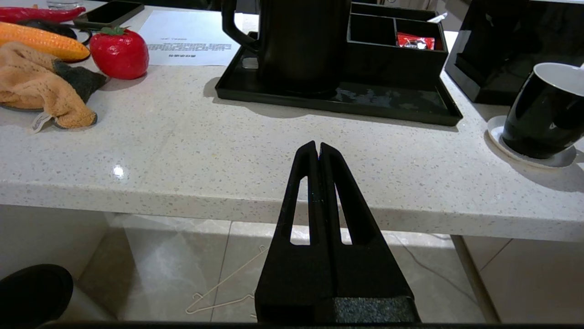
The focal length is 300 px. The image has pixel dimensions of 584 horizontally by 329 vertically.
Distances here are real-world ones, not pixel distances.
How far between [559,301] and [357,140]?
34.96 inches

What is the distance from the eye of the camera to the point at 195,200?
327mm

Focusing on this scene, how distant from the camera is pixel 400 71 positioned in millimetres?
489

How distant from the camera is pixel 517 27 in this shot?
40.8cm

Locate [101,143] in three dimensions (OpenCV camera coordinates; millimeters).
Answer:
(-236, -31, 362)

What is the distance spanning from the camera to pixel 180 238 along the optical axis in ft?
4.17

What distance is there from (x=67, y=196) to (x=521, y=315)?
1265 mm

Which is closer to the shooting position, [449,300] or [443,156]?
[443,156]

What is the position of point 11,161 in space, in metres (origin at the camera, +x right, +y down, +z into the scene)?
(-0.315, -0.008, 0.328)

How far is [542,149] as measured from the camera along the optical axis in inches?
14.74

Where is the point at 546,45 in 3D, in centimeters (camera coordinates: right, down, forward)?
(36.6, -17.7, 42.4)

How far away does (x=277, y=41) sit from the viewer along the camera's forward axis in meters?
0.43

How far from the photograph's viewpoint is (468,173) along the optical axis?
1.185ft

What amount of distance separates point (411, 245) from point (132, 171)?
1.27 m

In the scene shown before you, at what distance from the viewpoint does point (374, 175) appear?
35.3cm

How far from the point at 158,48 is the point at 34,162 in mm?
314

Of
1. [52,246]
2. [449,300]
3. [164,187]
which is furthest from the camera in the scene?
[449,300]

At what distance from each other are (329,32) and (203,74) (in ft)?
0.71

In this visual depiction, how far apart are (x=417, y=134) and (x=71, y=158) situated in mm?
435

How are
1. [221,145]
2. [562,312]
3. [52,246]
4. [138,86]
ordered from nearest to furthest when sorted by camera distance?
[221,145], [138,86], [562,312], [52,246]

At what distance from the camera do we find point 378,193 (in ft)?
1.10

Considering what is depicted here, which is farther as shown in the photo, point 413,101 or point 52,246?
point 52,246

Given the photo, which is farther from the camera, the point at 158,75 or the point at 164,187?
the point at 158,75
